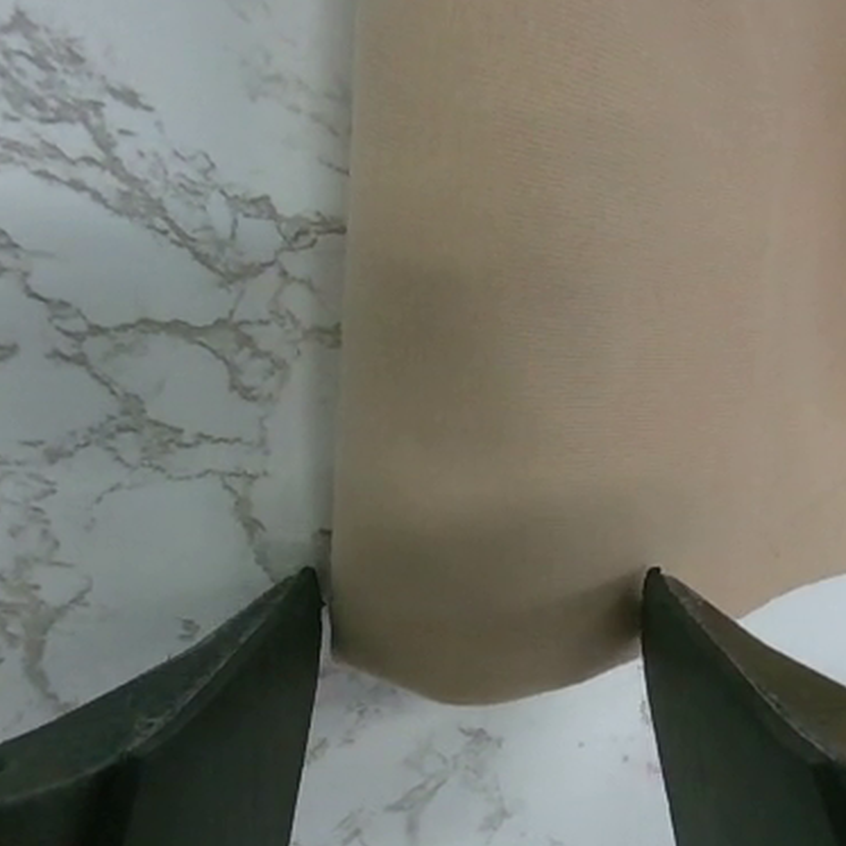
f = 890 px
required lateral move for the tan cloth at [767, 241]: right
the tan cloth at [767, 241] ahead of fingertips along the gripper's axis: 0.050 m
